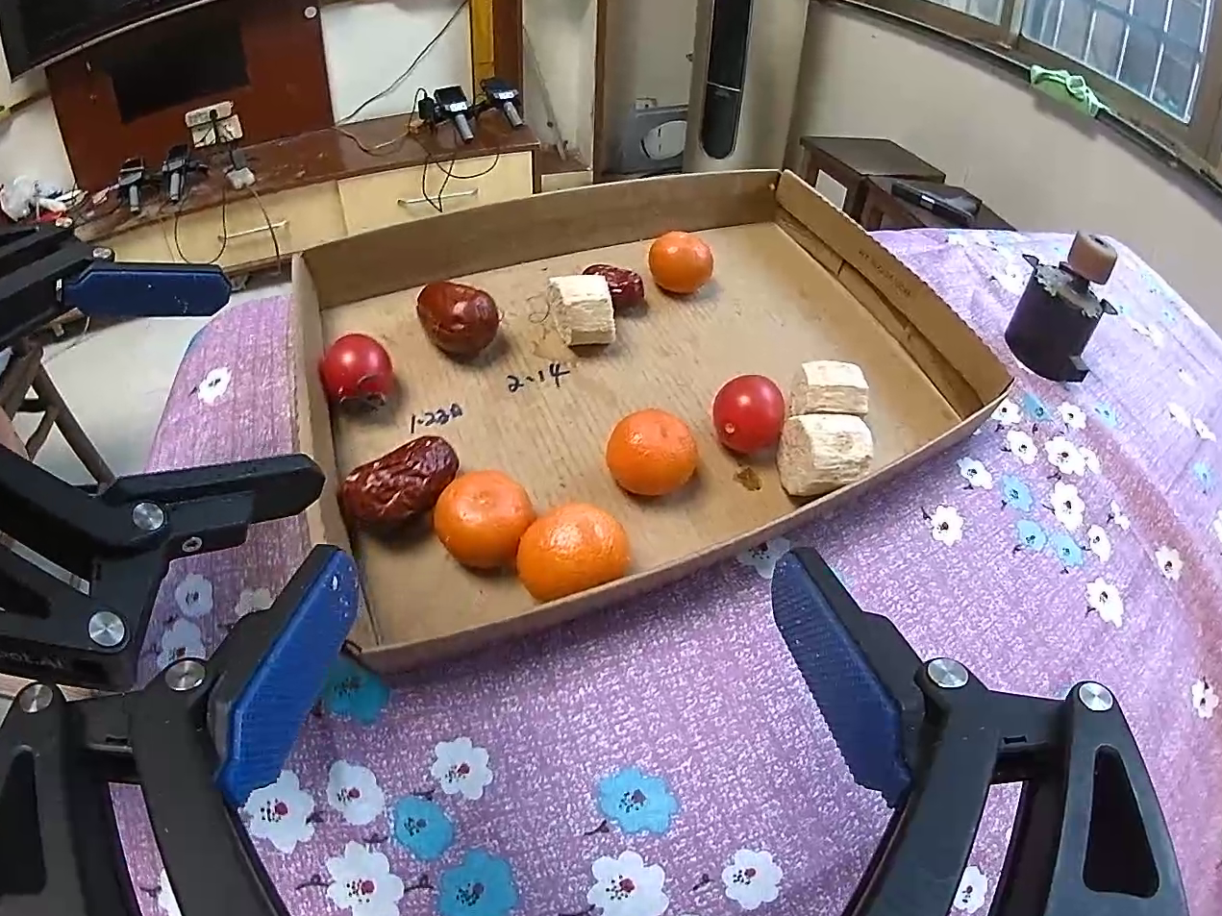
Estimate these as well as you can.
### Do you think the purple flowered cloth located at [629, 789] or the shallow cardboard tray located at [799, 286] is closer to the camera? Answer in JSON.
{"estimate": "purple flowered cloth"}

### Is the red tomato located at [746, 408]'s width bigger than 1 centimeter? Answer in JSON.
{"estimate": true}

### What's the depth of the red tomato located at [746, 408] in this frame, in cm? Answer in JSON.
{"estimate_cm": 22.1}

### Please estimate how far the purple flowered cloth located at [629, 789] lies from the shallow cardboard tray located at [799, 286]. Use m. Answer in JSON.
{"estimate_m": 0.272}

